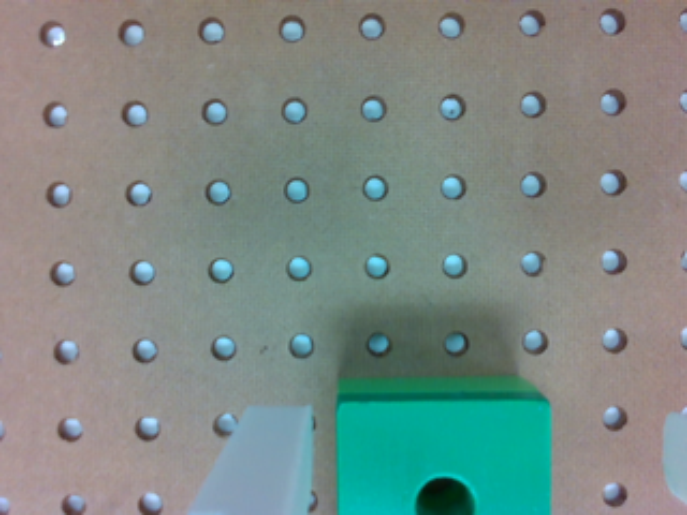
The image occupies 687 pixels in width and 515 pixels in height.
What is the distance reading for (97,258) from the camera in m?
0.213

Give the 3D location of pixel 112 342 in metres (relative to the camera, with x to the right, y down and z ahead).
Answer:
(-0.075, 0.028, 0.214)

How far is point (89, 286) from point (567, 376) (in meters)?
0.157

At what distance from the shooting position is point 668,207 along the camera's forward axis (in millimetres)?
212

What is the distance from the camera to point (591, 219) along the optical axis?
0.696ft

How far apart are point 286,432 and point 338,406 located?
0.055 meters

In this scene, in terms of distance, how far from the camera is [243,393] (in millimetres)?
215

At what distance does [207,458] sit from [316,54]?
0.442 ft

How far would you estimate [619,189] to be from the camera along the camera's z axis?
21.3 centimetres

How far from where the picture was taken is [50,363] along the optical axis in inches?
8.43

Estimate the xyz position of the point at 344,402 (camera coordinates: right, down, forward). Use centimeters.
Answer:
(0.0, 4.1, 18.5)

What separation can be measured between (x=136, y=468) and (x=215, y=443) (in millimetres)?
27

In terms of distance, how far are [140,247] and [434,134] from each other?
101 millimetres

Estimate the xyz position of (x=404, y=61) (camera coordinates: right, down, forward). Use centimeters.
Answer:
(1.9, -6.2, 21.0)

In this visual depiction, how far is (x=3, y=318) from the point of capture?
213 mm

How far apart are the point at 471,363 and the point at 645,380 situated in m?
0.056

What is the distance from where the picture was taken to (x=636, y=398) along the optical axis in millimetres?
215

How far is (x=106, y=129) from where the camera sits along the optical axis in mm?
211
